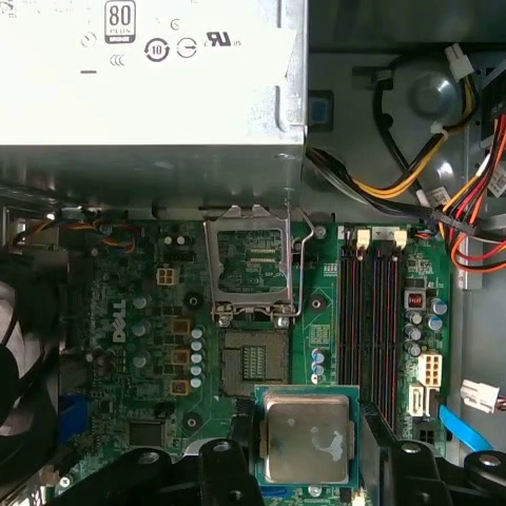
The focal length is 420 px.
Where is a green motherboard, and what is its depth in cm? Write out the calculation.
Position in the image: (171, 371)
Endpoints: (85, 351), (448, 343)
Size in the image = √((448 − 85)² + (351 − 343)²) = 363 px
Actual size ≈ 22.1 cm
Depth = focal length × actual size / size in the image = 420 × 22.1 / 363 = 25.6 cm
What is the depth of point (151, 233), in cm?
25.3
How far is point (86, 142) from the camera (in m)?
0.114
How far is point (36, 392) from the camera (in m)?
0.201
